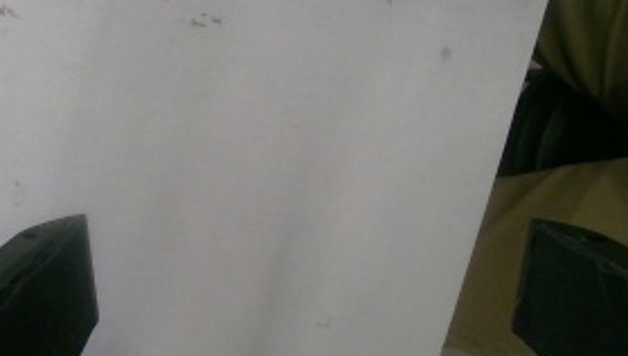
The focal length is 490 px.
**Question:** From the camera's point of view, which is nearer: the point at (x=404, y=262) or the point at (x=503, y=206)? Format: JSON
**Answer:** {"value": "point at (x=404, y=262)"}

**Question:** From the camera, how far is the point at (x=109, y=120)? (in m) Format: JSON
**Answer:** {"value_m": 0.24}

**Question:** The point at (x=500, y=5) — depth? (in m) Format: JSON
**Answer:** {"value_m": 0.26}

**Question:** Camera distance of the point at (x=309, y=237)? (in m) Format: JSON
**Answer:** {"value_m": 0.25}

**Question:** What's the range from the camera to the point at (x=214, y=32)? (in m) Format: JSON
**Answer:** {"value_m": 0.25}

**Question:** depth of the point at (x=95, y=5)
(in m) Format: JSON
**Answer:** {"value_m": 0.24}

